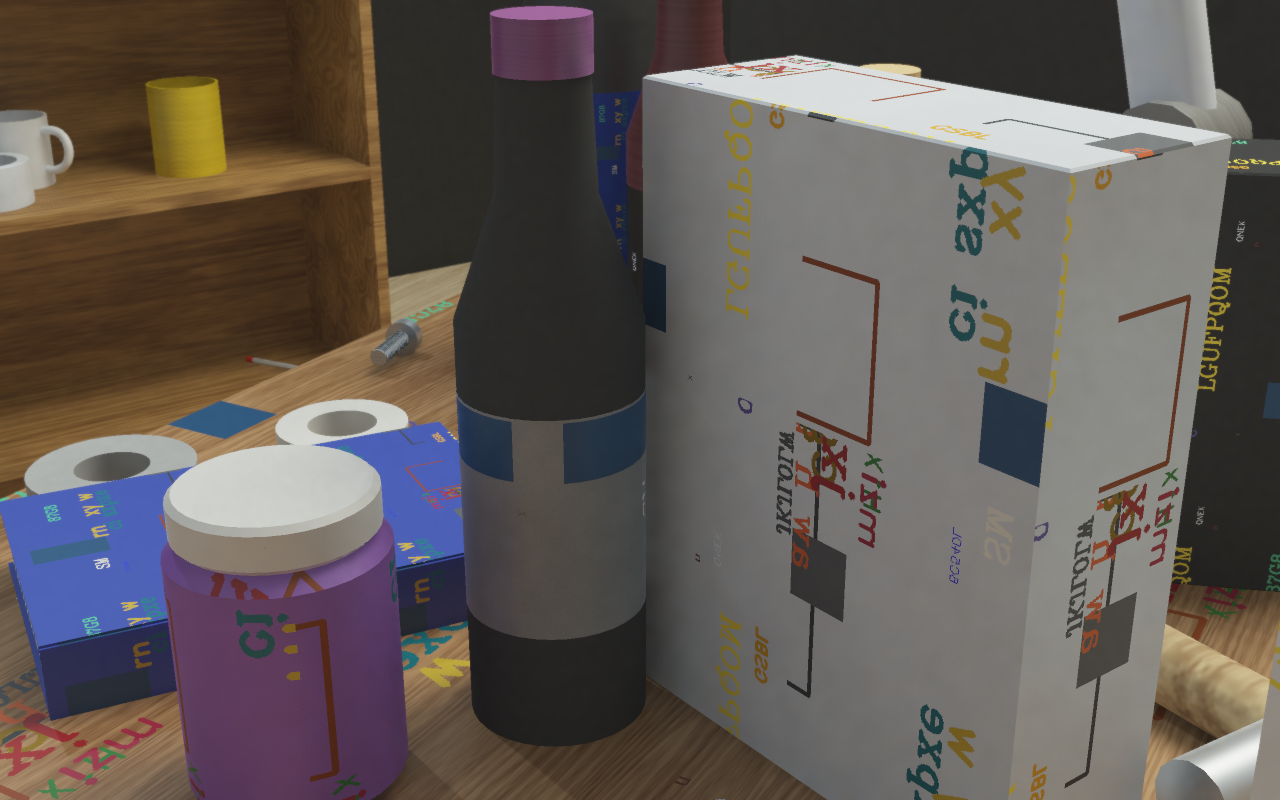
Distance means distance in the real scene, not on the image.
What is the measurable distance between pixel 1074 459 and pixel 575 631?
0.580 feet

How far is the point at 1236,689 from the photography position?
496 millimetres

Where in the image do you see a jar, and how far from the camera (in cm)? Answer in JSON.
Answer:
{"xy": [285, 626], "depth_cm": 43.8}

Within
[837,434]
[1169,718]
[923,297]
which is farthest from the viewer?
[1169,718]

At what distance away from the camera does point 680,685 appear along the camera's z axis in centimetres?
53.2

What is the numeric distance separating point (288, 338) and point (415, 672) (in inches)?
66.80

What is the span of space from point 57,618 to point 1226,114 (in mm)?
608

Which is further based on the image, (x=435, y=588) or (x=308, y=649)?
(x=435, y=588)

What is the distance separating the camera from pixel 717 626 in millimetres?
506

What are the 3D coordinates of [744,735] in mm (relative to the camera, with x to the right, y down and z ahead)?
(34, 110, 508)

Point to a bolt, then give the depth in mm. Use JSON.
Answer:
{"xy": [397, 341], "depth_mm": 846}

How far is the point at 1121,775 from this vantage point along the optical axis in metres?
0.45

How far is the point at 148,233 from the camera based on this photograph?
2.02 m

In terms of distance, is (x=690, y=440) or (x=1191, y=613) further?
(x=1191, y=613)

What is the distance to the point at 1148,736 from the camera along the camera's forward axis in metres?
0.45

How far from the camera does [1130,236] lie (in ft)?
1.23

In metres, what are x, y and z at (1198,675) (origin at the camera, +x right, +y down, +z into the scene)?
(0.182, 0.090, 0.506)

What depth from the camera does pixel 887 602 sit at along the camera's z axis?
43.7cm

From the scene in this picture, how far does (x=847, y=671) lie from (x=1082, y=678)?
7.0cm
